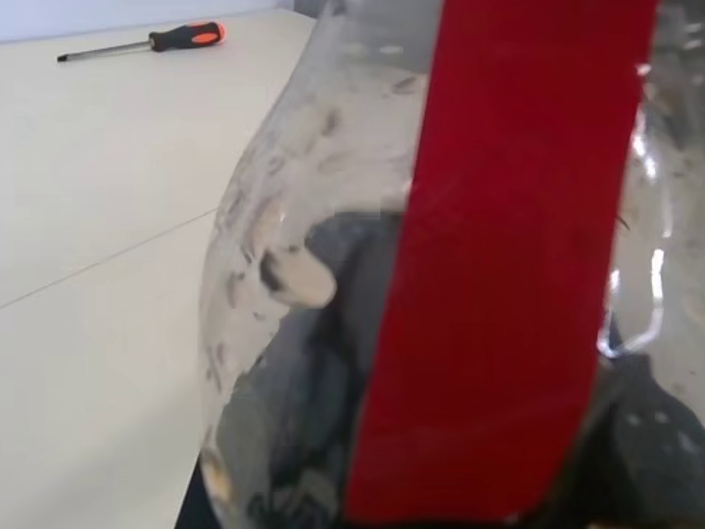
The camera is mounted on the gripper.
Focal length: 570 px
Operator: Is point 575,95 nearer the camera than point 208,46 is? Return JSON.
Robot: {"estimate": true}
Operator: In the actual world, point 491,319 is how far from point 544,238 in centimetres? Return JSON.
Robot: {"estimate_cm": 1.2}
Operator: Is point 491,319 more than 10 centimeters from where the picture was taken? Return JSON.
Robot: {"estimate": false}
Operator: Work out how far point 455,461 is from the camera's viewpoint. Give it in centimetres. Return JSON.
Robot: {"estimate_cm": 6.2}
Operator: point 148,253 vs point 545,143, which is further away
Return JSON.
Robot: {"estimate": "point 148,253"}
